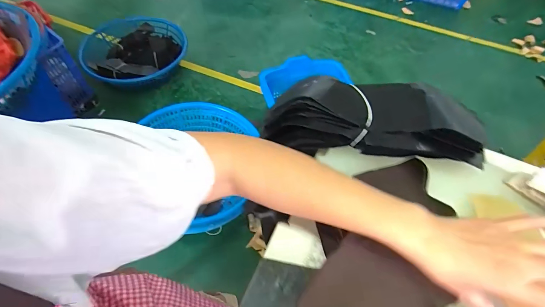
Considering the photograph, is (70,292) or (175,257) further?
(175,257)

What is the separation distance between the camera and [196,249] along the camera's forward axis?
1.100m

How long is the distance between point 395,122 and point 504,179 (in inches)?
7.30

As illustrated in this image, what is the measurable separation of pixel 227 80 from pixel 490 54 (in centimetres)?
161.0

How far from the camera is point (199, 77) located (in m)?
1.587

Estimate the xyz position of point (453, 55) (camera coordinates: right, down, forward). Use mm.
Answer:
(1127, -607, 1777)

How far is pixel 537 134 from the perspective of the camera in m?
1.547

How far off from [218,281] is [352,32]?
1.685 meters

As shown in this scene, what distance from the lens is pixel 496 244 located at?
0.266 meters

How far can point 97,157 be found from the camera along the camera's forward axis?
0.202m

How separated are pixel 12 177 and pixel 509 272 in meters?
0.387

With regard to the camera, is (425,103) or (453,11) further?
(453,11)

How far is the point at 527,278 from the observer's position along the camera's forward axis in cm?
25.1

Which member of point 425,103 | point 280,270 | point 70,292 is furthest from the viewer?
point 425,103

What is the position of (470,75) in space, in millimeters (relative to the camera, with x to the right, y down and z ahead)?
(1190, -467, 1717)

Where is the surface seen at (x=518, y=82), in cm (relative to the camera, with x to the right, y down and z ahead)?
(144.4, -41.6, 168.3)

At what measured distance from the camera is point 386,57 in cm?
182.1

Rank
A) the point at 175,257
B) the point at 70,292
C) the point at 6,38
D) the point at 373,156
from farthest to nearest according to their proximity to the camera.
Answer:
the point at 175,257
the point at 6,38
the point at 373,156
the point at 70,292

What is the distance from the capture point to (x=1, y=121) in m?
0.176

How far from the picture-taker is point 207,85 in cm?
156.3

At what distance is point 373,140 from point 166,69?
1347 mm

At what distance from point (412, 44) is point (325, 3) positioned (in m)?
0.675

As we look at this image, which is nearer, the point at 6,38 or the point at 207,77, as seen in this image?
the point at 6,38
